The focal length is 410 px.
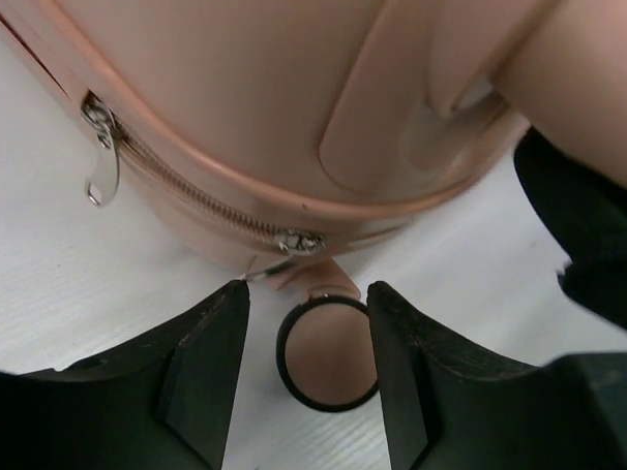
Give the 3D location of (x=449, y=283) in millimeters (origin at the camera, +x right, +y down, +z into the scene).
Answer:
(94, 33, 275)

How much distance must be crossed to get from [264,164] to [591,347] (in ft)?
0.997

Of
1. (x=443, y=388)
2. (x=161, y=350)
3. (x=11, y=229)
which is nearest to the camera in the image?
(x=443, y=388)

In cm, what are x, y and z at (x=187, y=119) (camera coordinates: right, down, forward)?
(-3.0, -2.8, 9.8)

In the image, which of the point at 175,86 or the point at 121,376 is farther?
the point at 175,86

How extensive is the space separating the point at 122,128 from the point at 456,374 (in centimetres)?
11.1

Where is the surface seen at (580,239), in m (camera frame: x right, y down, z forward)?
(0.046, 0.001, 0.068)

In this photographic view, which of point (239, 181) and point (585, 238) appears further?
point (239, 181)

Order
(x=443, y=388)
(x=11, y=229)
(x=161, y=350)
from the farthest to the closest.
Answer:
1. (x=11, y=229)
2. (x=161, y=350)
3. (x=443, y=388)

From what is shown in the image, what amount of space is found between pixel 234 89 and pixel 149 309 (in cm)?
16.2

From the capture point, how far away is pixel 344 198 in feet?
0.355

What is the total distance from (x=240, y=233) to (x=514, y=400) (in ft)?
0.324

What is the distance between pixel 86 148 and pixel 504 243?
0.290 m

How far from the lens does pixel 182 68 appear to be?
0.089m

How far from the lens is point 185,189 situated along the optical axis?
0.398 ft

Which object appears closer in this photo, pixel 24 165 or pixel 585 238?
pixel 585 238

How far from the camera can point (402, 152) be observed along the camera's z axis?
94 mm

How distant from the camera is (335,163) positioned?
98 millimetres

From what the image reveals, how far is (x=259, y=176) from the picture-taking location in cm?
10.3

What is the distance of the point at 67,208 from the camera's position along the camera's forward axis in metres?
0.223

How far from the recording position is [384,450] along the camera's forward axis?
223 millimetres

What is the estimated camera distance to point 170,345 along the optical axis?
0.090 metres
